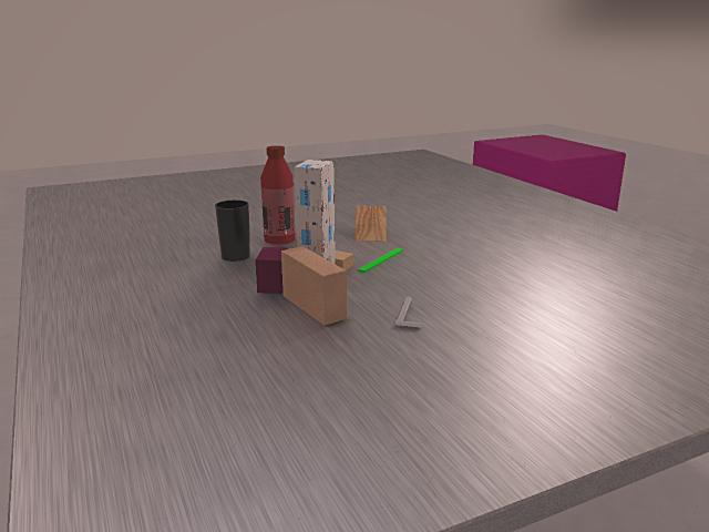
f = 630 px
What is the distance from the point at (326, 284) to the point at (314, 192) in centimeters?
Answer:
14.5
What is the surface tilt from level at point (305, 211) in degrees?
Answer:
90
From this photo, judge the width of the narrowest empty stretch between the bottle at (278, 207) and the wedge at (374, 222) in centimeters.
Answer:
10.5
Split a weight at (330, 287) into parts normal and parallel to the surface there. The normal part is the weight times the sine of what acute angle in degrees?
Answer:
0
